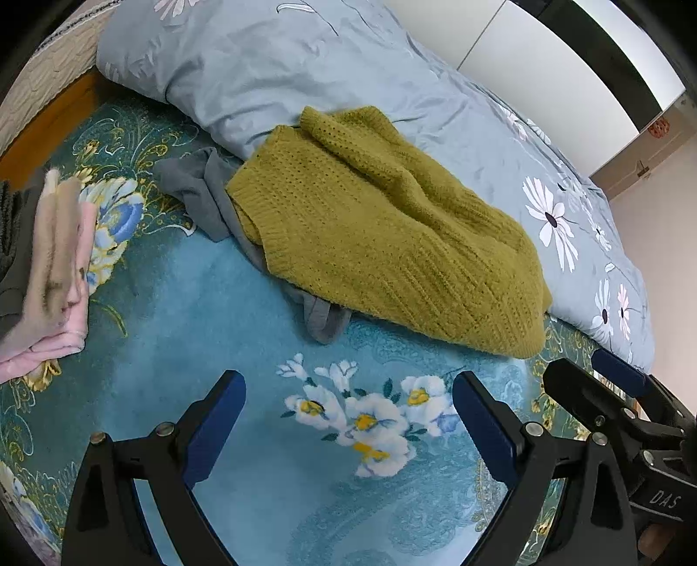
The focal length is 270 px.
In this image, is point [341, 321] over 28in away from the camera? no
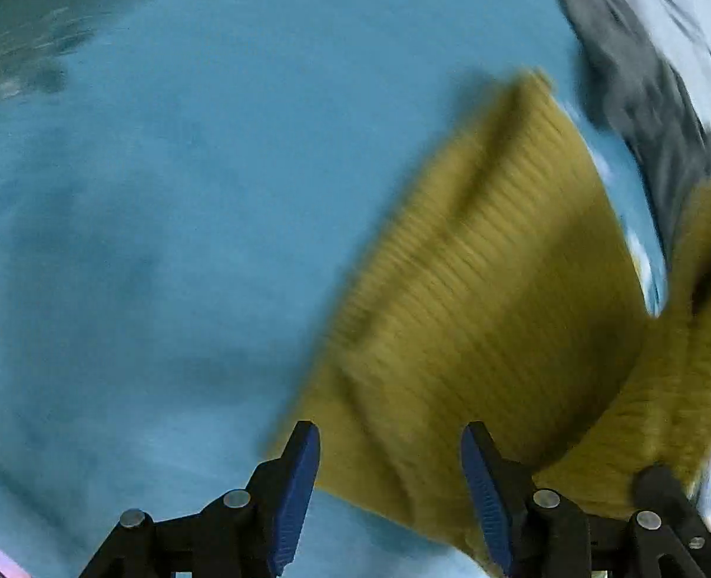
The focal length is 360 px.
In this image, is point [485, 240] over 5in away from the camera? yes
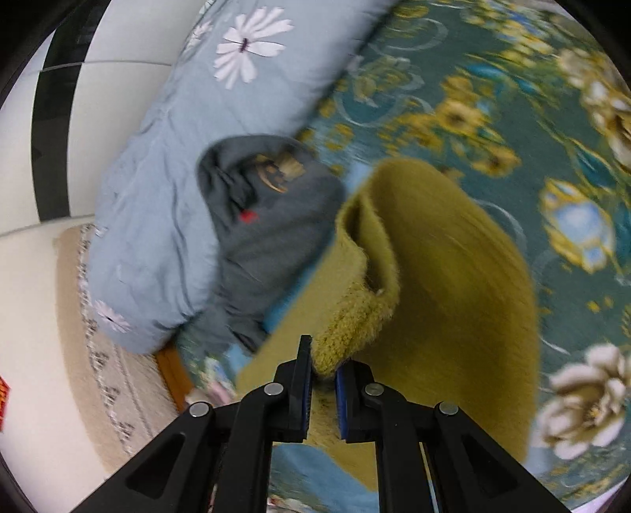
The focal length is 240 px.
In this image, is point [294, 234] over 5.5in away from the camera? yes
